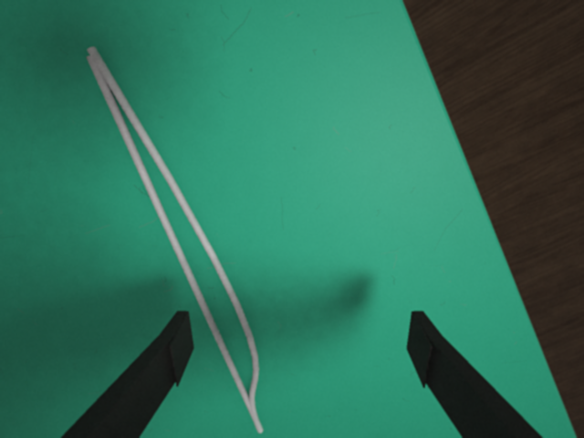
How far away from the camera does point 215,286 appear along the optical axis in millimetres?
202

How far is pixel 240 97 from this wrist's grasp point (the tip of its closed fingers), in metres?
0.120

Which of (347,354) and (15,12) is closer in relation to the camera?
(15,12)

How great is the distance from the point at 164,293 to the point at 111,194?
6.8 centimetres

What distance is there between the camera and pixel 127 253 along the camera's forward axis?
19.6 cm

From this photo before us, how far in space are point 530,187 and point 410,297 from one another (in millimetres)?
1168

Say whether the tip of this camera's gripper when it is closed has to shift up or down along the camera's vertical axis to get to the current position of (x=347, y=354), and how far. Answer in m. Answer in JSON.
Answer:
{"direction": "down", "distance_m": 0.036}

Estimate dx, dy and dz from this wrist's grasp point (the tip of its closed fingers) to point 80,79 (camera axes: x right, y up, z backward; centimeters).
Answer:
(-11.1, 12.4, -0.7)

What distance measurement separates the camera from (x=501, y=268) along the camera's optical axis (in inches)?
7.58

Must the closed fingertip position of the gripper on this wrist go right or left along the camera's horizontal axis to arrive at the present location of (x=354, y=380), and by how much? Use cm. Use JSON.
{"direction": "right", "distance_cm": 3.9}

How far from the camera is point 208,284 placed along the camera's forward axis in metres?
0.202

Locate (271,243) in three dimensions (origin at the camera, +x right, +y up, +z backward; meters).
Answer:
(-0.012, -0.014, -0.191)

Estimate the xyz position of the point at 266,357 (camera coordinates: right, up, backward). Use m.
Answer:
(-0.017, -0.093, -0.219)

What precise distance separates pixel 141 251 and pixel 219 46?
0.123 meters

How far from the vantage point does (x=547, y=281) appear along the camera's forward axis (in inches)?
47.68

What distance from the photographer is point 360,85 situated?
16.2 centimetres

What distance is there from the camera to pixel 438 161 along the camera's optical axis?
0.173m

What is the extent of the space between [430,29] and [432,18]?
1.11 inches

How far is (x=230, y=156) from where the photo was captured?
0.175 meters

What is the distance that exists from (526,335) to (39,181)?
1.010 feet

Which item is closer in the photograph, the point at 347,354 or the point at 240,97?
the point at 240,97

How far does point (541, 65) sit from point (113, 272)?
1258 mm

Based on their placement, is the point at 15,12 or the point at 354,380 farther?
the point at 354,380

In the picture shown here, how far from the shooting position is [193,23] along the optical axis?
0.508ft

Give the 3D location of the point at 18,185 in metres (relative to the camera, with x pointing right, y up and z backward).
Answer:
(-0.155, 0.019, -0.184)
